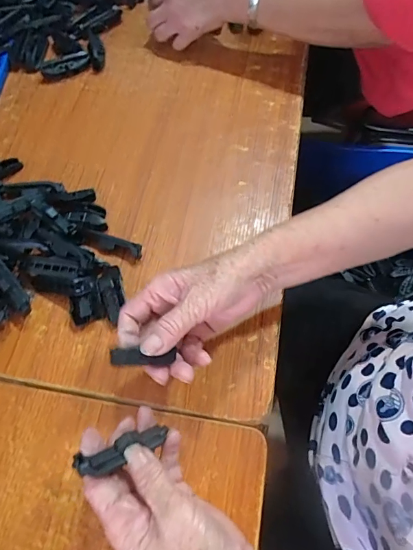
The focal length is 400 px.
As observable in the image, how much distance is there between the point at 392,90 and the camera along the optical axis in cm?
77.9

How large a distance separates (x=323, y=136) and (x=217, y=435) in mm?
768

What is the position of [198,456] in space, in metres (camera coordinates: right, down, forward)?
(-0.007, 0.164, 0.360)

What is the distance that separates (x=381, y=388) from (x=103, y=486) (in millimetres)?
241

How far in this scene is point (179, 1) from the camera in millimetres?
549

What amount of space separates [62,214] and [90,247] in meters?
0.053

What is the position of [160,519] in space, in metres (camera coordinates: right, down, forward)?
(-0.030, 0.157, 0.255)

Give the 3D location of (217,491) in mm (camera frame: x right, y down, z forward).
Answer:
(10, 189, 347)

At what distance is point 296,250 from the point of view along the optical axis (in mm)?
335

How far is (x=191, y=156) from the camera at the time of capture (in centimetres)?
50.9

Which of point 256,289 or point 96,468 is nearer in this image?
point 96,468

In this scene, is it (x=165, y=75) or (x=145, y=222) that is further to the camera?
(x=165, y=75)

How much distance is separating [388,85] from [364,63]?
0.093 meters

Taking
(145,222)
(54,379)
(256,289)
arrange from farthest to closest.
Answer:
1. (145,222)
2. (54,379)
3. (256,289)

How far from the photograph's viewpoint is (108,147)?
51.0cm

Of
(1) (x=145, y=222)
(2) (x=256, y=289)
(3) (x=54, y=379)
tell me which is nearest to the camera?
(2) (x=256, y=289)

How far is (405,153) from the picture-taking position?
3.006 feet

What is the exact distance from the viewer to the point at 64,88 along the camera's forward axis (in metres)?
0.559

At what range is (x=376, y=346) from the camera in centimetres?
44.3

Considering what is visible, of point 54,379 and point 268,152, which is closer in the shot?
point 54,379

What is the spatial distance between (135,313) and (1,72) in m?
0.447

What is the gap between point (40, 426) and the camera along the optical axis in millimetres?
372

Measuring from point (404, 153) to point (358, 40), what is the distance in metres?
0.477
